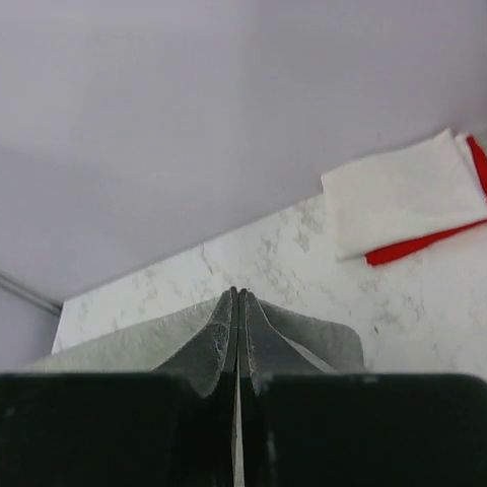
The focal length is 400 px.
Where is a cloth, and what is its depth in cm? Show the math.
Pixel: (413, 192)
Endpoints: (328, 214), (472, 172)
Size in the image = sqrt((472 - 328)**2 + (214 - 172)**2) = 150 px
Real size ~ 25.6 cm
Depth = focal length * real size / size in the image = 400 * 25.6 / 150 = 68.3 cm
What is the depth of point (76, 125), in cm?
71.5
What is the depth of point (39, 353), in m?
1.070
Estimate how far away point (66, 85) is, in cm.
65.5
